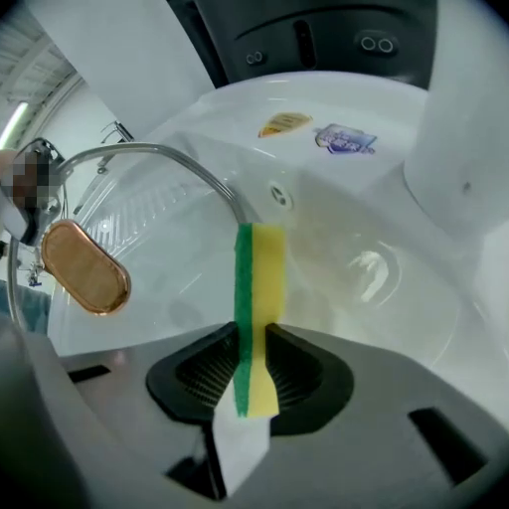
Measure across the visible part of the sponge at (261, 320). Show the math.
True size ~ 3.1 cm
Opposite edges: (235, 320), (278, 320)
Apparent size = 278 - 235 = 43 px
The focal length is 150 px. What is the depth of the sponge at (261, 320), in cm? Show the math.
Distance = focal length * true size / apparent size = 150 * 3.1 / 43 = 10.8 cm
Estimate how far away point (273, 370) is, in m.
0.088
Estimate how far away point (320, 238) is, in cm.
10.3
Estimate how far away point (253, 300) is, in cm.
10.3
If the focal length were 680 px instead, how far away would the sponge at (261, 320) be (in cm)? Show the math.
Distance = focal length * true size / apparent size = 680 * 3.1 / 43 = 49.0 cm
